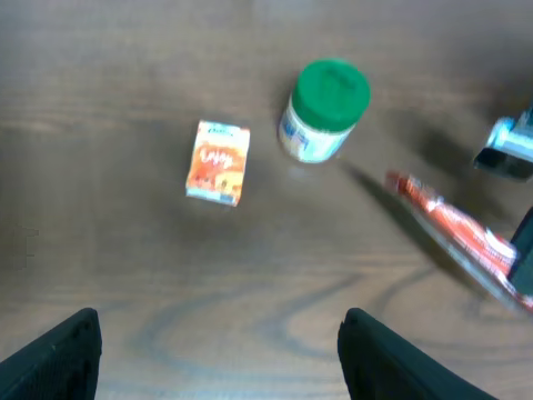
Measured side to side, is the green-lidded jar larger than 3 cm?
yes
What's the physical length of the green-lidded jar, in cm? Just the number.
9.7
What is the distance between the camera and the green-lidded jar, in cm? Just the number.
31.2
